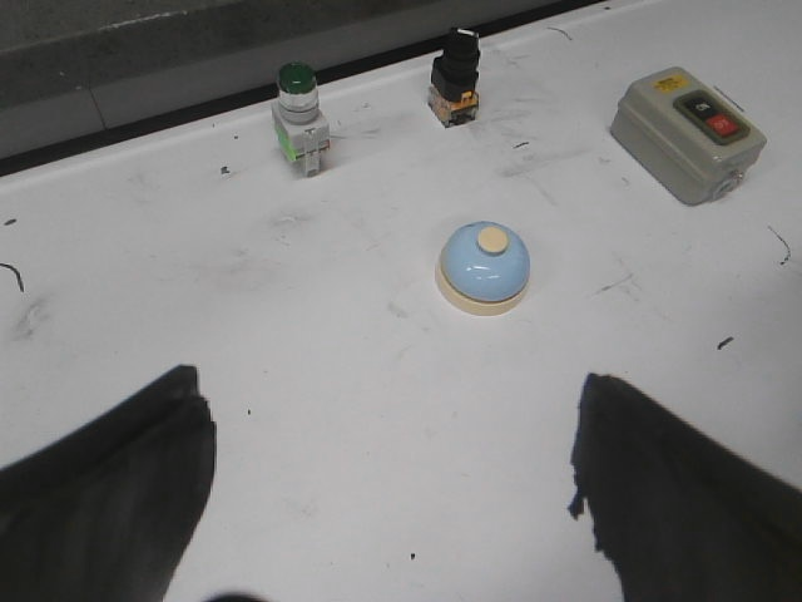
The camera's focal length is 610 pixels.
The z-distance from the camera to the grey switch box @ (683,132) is 0.45m.
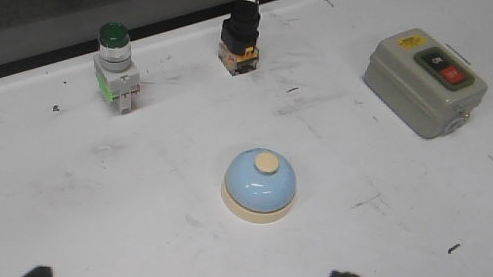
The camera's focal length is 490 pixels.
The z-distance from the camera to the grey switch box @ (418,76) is 0.45m.
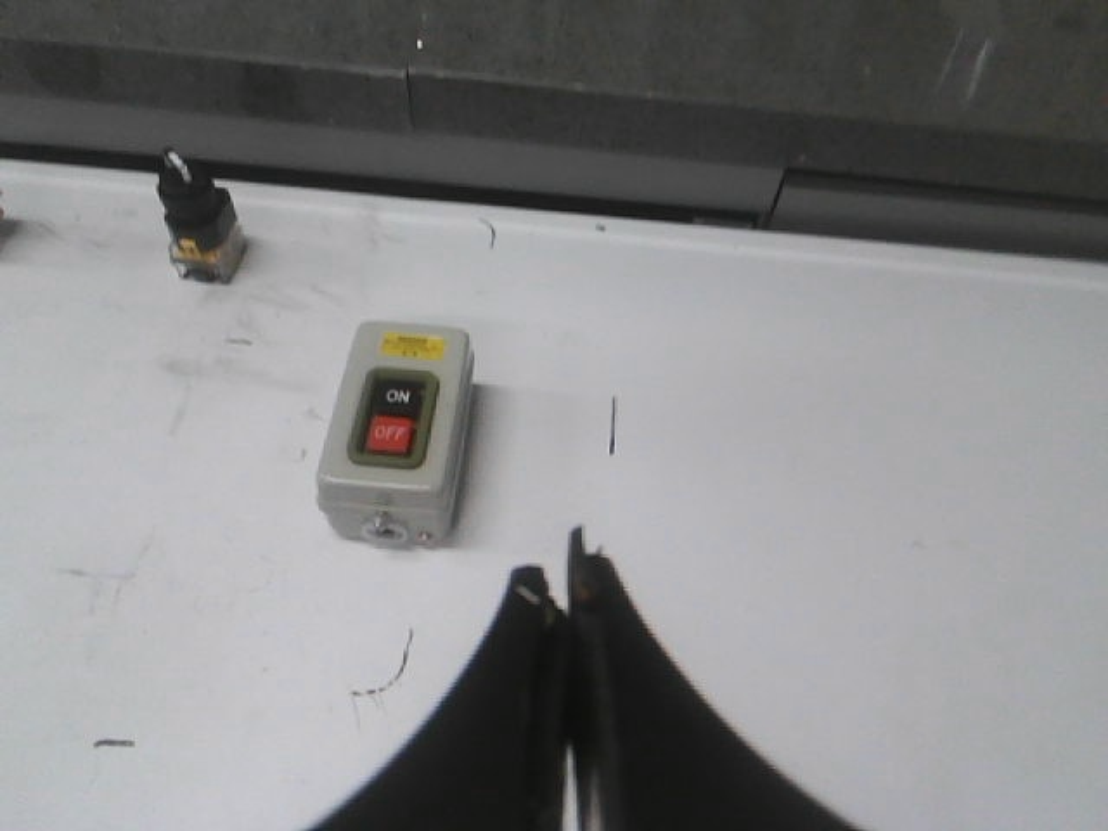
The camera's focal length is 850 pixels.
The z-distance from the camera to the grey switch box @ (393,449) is 0.36m.
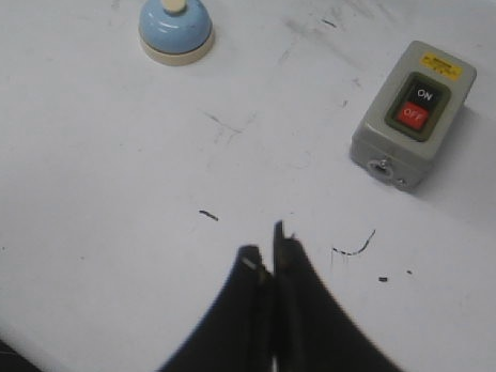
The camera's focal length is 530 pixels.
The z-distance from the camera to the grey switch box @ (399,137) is 0.36m.
